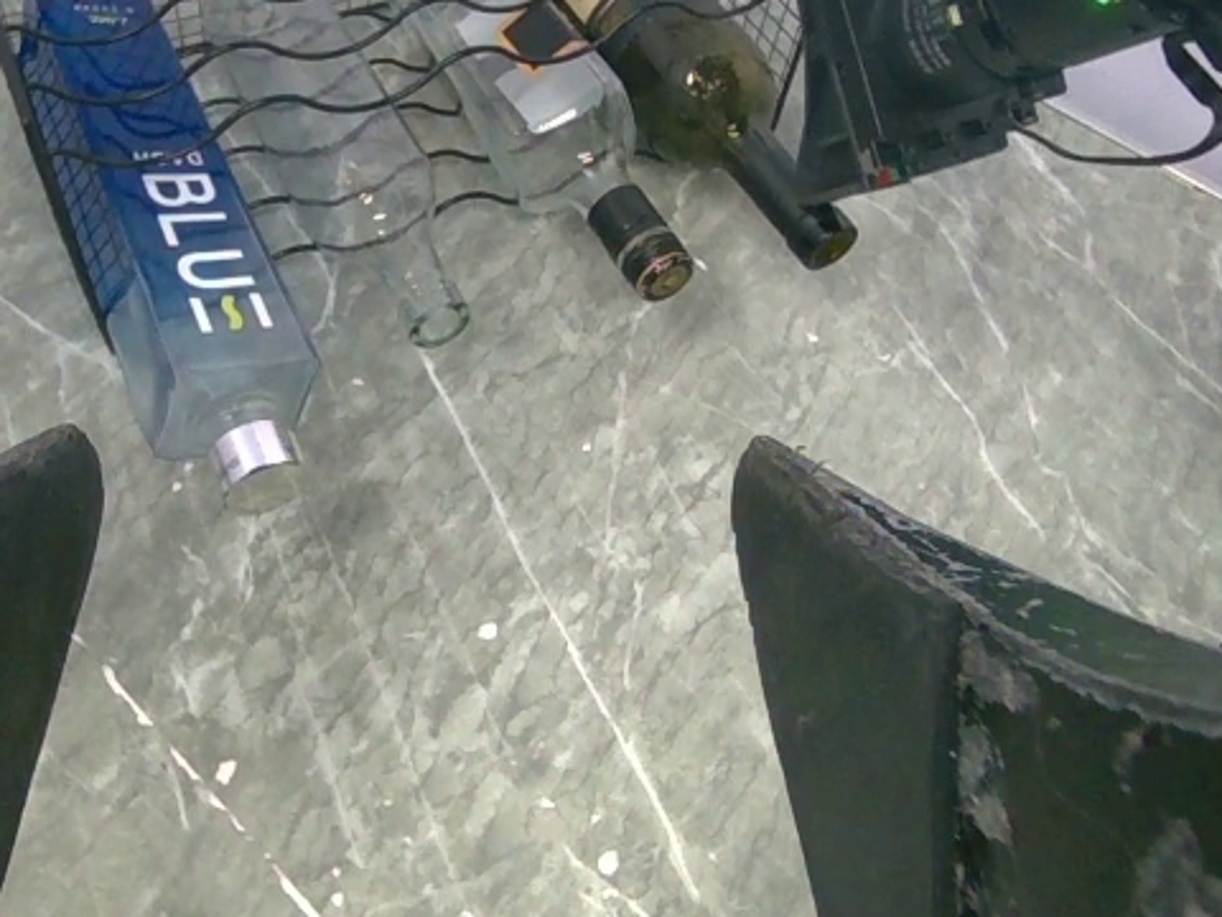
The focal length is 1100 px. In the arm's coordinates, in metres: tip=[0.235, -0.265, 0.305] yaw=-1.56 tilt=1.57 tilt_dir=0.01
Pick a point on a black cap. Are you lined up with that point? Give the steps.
Black cap: pixel (645, 248)
Where the gripper would land if lowered straight down: (372, 910)
Gap right in the picture ≈ 0.106 m
Gap up in the picture ≈ 0.252 m
Picture right, in the arm's axes = (cos(yaw), sin(yaw)) = (cos(-1.56), sin(-1.56)) = (0.011, -1.000)
Picture up, in the arm's axes = (-sin(yaw), cos(yaw)) = (1.000, 0.011)
Move = gap right × picture right + gap up × picture up = 0.106 × (0.011, -1.000) + 0.252 × (1.000, 0.011) = (0.253, -0.103) m
Goal = tip + move = (0.235, -0.265) + (0.253, -0.103) = (0.488, -0.368) m
Length of the move = √(0.253² + (-0.103)²) = 0.273 m
Lined up (within 0.02 m)? 0.273 ≥ 0.02, so no
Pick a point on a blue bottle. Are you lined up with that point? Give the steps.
Blue bottle: pixel (210, 337)
Where the gripper would land if lowered straight down: (372, 910)
Gap right in the picture ≈ -0.072 m
Gap up in the picture ≈ 0.177 m
Picture right, in the arm's axes = (cos(yaw), sin(yaw)) = (cos(-1.56), sin(-1.56)) = (0.011, -1.000)
Picture up, in the arm's axes = (-sin(yaw), cos(yaw)) = (1.000, 0.011)
Move = gap right × picture right + gap up × picture up = -0.072 × (0.011, -1.000) + 0.177 × (1.000, 0.011) = (0.176, 0.074) m
Goal = tip + move = (0.235, -0.265) + (0.176, 0.074) = (0.411, -0.191) m
Length of the move = √(0.176² + 0.074²) = 0.191 m
Lined up (within 0.02 m)? 0.191 ≥ 0.02, so no
